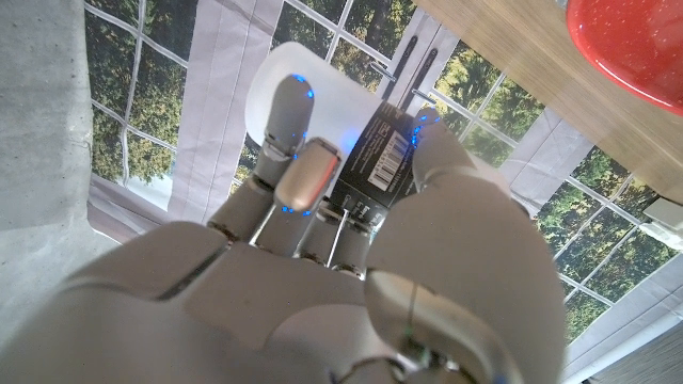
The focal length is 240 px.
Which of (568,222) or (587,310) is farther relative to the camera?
(587,310)

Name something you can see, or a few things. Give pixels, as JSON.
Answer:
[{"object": "oil cruet", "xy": [320, 107]}]

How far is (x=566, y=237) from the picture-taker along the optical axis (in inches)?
24.15

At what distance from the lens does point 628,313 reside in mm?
694

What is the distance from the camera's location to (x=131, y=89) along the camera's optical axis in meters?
0.557

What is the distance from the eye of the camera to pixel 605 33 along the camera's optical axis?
6.26 inches

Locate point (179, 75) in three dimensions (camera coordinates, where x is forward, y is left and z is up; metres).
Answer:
(0.531, 0.368, 0.258)

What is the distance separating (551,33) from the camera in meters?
0.280

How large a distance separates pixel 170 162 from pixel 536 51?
79.0 cm

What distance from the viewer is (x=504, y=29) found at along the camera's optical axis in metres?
0.335

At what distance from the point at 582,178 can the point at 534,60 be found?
0.363 meters

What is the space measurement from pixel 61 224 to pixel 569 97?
4.223 feet

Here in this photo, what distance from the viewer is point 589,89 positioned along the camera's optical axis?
33.5cm

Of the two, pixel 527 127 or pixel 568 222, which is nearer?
pixel 527 127

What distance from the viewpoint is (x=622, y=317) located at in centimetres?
70.1

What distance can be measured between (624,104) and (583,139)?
25.5cm

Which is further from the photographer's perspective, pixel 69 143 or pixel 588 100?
pixel 69 143

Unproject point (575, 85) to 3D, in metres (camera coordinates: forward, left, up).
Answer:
(0.349, -0.336, 0.155)
